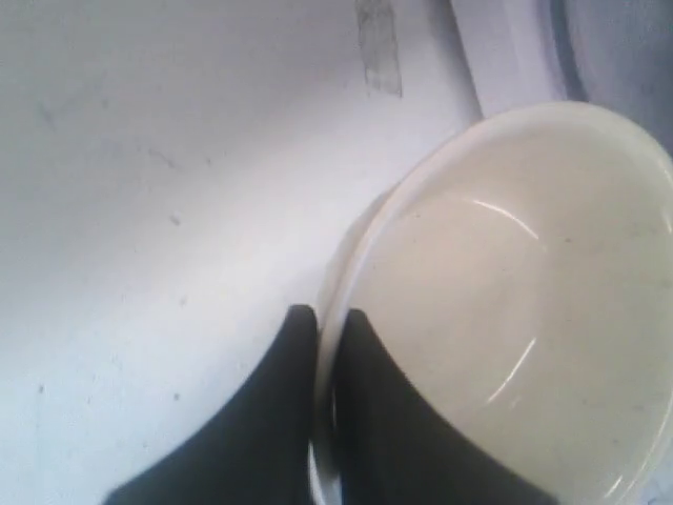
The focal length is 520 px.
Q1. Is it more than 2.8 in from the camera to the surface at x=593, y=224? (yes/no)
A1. yes

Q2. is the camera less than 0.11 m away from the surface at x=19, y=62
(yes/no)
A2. no

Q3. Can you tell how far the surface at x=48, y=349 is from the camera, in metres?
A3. 0.195 m from the camera.

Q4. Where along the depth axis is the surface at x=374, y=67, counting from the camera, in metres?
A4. Depth: 0.248 m.

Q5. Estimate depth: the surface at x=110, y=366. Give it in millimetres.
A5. Estimated at 204 mm.

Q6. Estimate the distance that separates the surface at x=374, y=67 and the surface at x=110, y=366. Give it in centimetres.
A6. roughly 17.4 cm

